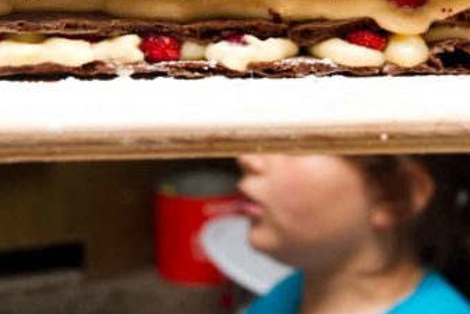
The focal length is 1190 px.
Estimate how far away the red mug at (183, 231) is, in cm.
133.7
